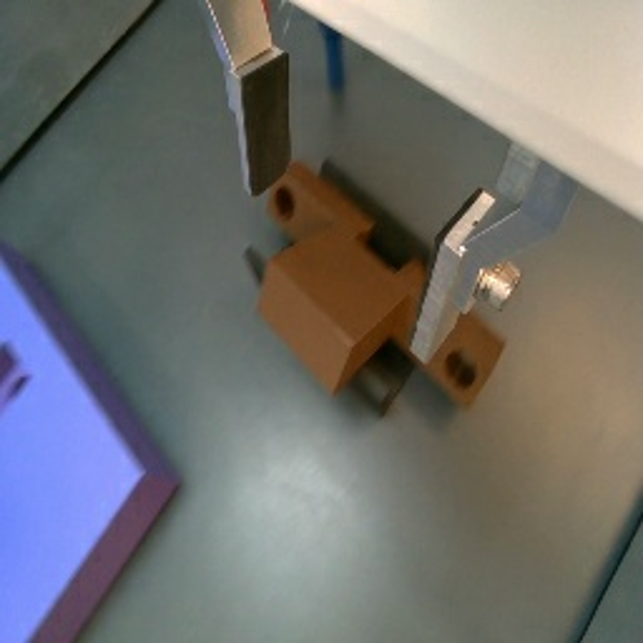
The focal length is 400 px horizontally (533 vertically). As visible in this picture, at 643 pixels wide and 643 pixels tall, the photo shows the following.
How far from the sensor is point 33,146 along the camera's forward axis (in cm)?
39.2

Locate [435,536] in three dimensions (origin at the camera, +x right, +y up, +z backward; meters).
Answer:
(0.078, -0.102, -0.251)

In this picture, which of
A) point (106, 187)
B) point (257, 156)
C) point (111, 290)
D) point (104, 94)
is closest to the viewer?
point (257, 156)

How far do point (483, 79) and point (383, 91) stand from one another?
1.034 ft

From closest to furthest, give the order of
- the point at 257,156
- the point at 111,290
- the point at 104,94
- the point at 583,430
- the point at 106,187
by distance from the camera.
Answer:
the point at 257,156, the point at 583,430, the point at 111,290, the point at 106,187, the point at 104,94

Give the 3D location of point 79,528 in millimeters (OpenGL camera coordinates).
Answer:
(-138, -90, -228)

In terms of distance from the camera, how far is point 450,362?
0.823 ft

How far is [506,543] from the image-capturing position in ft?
0.803

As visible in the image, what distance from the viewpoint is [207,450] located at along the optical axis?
286 millimetres

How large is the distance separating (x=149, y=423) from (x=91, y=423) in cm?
5.5

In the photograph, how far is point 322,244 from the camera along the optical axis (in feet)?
0.793

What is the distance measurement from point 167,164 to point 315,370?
0.240 metres

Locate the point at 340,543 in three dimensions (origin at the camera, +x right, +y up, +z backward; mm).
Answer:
(17, -108, -258)

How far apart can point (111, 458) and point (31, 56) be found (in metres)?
0.326

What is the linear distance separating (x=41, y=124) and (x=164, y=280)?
0.689 feet

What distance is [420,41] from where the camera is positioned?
0.070m

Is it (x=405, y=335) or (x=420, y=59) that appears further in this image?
(x=405, y=335)

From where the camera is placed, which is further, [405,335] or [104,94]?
[104,94]

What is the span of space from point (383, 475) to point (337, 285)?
109mm

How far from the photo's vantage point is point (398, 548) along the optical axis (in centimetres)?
25.2

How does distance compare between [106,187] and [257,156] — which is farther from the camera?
[106,187]

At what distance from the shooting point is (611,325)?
27.2cm

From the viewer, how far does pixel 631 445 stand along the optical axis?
25.0cm
